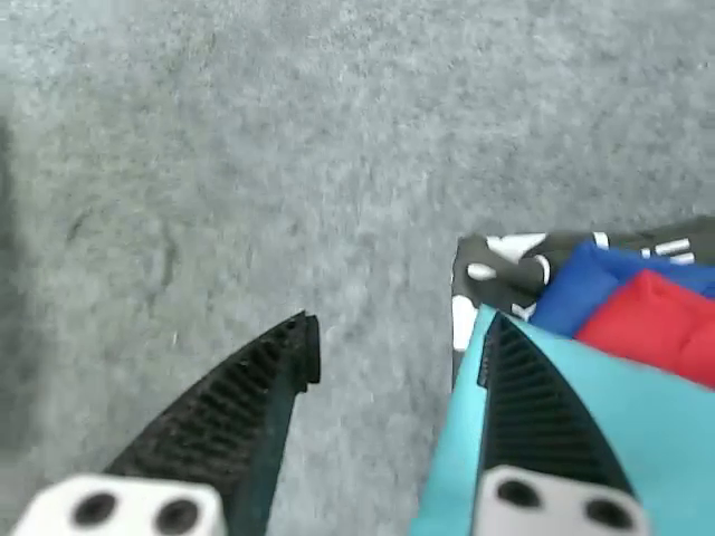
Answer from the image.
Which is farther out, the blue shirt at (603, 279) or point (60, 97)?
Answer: My answer is point (60, 97).
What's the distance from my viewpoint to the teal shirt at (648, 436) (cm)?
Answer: I'd say 15.8 cm.
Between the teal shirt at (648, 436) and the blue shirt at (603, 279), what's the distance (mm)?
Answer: About 53 mm.
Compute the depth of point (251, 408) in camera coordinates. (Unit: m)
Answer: That's 0.098 m.
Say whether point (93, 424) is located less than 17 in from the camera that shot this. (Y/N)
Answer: Y
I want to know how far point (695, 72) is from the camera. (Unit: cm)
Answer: 21.1 cm or so.
